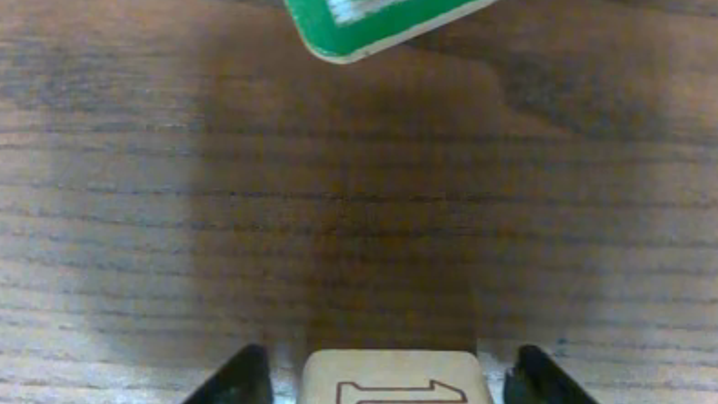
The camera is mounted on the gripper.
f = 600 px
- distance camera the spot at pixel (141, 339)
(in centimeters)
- 10.2 centimeters.
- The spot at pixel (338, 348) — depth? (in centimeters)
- Estimated at 10.3 centimeters.
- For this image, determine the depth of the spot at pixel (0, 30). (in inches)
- About 3.6 inches.
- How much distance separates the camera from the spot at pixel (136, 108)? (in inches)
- It's about 3.7 inches away.
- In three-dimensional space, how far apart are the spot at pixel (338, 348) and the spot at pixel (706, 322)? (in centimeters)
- Best guess: 6.4 centimeters.
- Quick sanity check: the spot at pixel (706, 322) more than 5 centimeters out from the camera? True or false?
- True.
